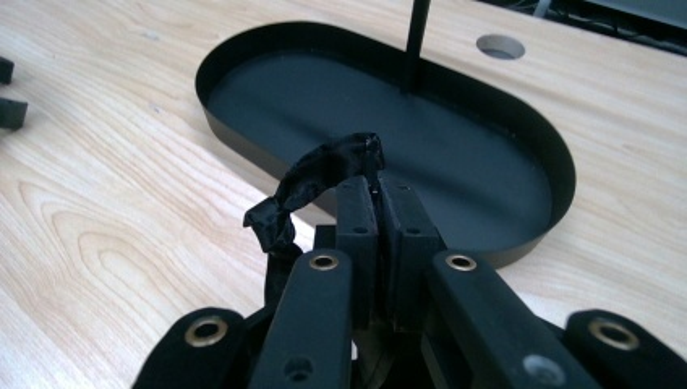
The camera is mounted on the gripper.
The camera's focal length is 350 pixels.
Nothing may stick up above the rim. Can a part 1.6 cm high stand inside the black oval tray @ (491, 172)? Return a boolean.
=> True
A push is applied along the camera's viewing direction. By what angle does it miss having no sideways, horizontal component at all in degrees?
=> ~37°.
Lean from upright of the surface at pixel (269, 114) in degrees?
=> ~89°.
